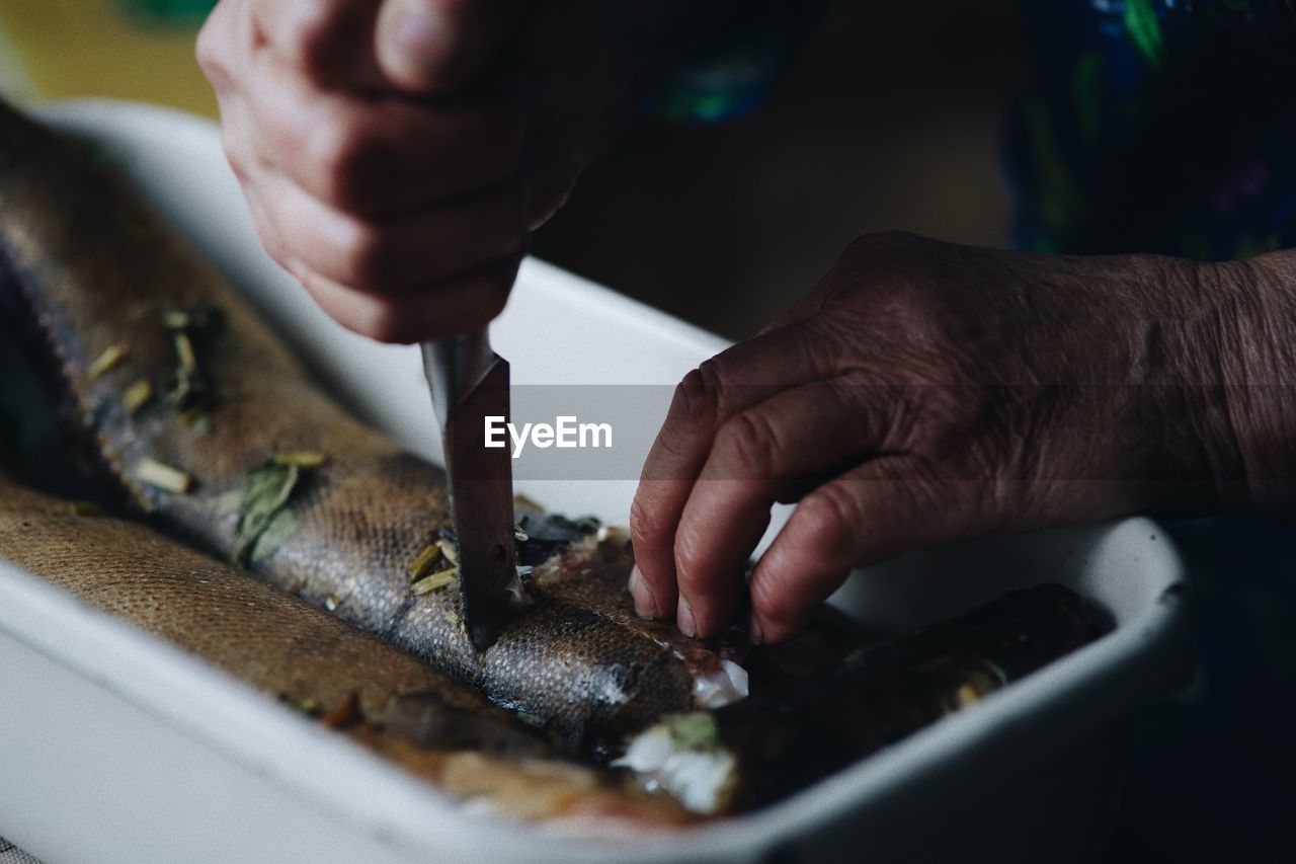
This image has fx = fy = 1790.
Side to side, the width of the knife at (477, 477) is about 1.7 cm.
